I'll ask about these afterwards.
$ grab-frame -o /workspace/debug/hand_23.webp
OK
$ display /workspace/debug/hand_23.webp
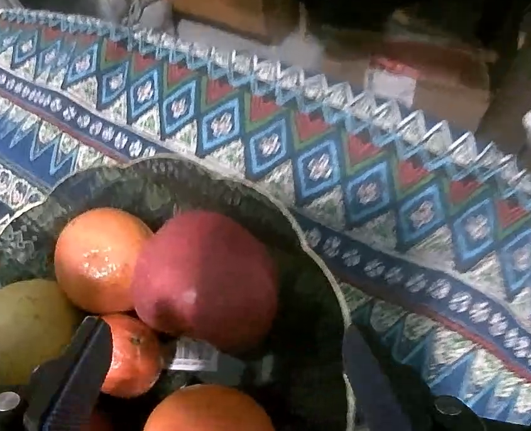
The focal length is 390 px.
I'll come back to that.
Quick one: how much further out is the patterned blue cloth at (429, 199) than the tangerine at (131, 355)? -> About 1.6 inches.
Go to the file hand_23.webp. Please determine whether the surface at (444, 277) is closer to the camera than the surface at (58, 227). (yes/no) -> Yes.
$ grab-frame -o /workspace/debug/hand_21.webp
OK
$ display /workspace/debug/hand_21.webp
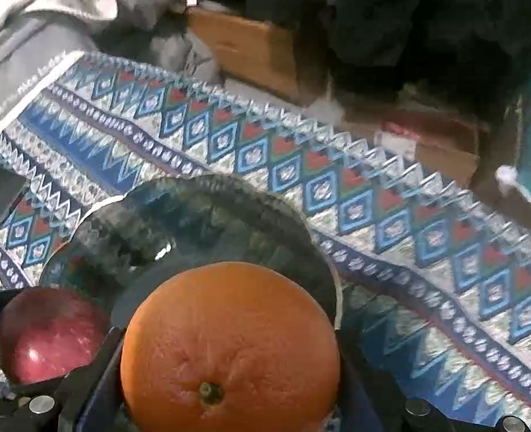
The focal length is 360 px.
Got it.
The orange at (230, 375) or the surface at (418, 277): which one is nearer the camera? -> The orange at (230, 375).
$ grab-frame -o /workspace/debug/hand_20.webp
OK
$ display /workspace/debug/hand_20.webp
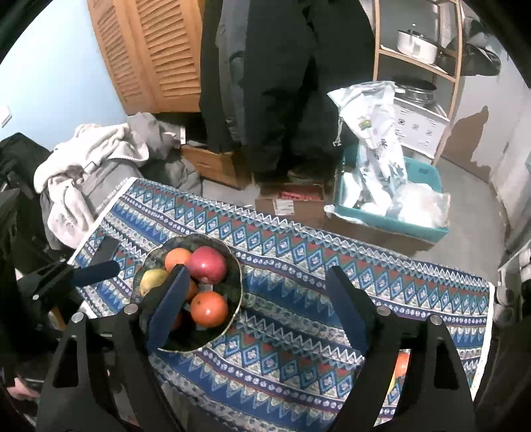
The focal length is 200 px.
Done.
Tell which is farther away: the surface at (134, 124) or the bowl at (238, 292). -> The surface at (134, 124).
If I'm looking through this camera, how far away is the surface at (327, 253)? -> About 14.6 inches.
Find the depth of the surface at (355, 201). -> About 20.2 inches.
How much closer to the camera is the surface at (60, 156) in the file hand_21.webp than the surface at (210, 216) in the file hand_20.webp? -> 4.0 inches.
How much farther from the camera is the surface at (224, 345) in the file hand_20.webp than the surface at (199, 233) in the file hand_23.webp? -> 4.6 inches.
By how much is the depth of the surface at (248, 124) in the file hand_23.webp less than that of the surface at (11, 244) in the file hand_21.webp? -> 2.7 inches.
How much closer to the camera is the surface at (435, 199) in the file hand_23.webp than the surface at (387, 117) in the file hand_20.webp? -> 8.5 inches.
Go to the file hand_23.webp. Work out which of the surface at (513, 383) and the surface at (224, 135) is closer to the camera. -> The surface at (513, 383).
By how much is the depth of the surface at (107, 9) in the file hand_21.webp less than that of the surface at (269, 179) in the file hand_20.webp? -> 14.5 inches.
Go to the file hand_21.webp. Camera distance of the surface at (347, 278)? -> About 10.3 inches.
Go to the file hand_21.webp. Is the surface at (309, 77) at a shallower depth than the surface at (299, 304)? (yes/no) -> No.
